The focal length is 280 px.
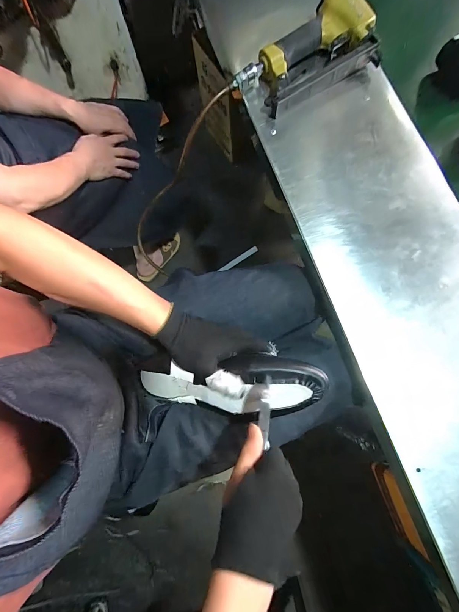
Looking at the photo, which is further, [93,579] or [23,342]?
[93,579]

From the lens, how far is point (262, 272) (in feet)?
1.51

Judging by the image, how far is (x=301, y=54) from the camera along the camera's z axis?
1.634 ft

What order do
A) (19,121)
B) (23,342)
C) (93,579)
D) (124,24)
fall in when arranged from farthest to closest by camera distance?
(124,24) → (93,579) → (19,121) → (23,342)

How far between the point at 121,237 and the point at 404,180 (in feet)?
2.39

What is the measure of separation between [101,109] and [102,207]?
0.768ft

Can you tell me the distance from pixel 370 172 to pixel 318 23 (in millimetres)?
248

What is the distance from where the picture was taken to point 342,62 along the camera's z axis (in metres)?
0.48

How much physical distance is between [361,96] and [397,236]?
24.8 cm

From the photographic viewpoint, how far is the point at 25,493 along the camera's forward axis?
0.22 metres

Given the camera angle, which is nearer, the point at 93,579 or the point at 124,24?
the point at 93,579

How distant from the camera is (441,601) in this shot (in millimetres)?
750

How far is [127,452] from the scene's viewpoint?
38.0cm

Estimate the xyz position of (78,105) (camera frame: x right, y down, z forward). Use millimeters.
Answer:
(-377, -488, 715)

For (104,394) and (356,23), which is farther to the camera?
(356,23)

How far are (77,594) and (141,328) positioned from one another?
117.7 centimetres

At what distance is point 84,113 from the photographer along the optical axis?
2.355 ft

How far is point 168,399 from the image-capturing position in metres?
0.42

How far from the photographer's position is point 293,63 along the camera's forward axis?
0.50 m

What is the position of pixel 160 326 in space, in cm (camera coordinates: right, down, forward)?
(-9.1, 2.9, 35.5)

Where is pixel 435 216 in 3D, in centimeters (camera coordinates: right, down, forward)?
(29.5, -12.5, 43.6)

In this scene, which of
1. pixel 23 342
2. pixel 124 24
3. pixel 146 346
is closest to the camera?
pixel 23 342

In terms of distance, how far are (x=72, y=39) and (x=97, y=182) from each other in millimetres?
789
